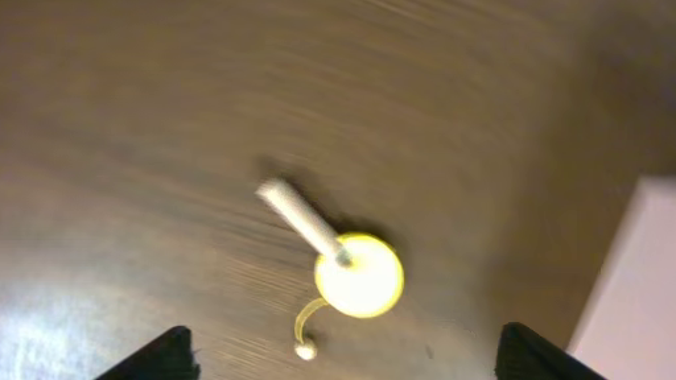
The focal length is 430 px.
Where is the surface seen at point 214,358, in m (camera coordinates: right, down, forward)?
(-0.081, 0.110, 0.281)

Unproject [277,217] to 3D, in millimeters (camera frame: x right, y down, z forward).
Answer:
(-38, 17, 274)

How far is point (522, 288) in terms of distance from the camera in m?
0.26

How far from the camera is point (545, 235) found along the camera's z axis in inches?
10.29

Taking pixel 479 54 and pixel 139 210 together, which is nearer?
pixel 479 54

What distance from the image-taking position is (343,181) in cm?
27.0

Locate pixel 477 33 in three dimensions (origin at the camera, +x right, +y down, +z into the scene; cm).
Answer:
(8.5, -9.6, 26.0)

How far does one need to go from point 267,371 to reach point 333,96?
0.596 feet

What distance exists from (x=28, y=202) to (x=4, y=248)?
3.6cm

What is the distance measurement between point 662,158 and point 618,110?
0.04 meters

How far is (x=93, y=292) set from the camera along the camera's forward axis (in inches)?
11.24

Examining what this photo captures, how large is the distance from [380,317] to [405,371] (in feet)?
0.13

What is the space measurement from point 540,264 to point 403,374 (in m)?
0.11

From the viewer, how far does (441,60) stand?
0.26m

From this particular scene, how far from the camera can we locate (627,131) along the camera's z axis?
0.26m

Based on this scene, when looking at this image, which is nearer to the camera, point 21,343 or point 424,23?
point 424,23

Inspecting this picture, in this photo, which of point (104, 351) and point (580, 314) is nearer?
point (580, 314)

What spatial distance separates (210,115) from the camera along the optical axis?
10.83 inches

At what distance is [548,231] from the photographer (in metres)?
0.26

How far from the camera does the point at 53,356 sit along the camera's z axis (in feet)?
0.95

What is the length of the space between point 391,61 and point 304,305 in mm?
163
